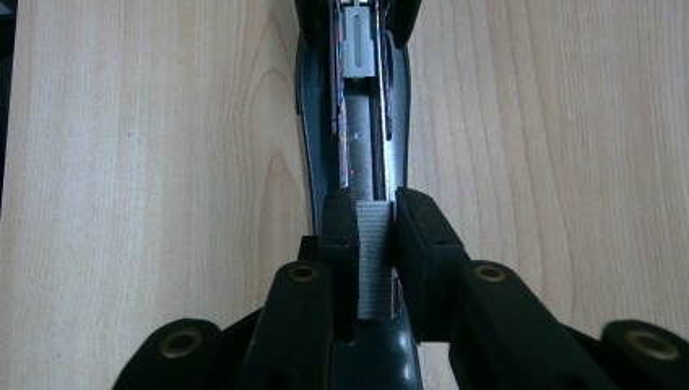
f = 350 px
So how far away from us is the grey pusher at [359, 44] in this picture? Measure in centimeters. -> The grey pusher at [359, 44] sits about 13.2 centimeters away.
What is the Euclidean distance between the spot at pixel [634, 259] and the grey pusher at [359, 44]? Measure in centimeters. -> 15.9 centimeters or so.
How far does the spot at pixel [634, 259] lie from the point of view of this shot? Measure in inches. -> 6.4 inches from the camera.
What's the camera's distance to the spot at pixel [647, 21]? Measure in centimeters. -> 18.2 centimeters, roughly.
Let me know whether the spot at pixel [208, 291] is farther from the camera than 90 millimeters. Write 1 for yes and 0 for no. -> 1
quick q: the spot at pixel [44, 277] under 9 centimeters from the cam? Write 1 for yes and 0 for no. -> 0
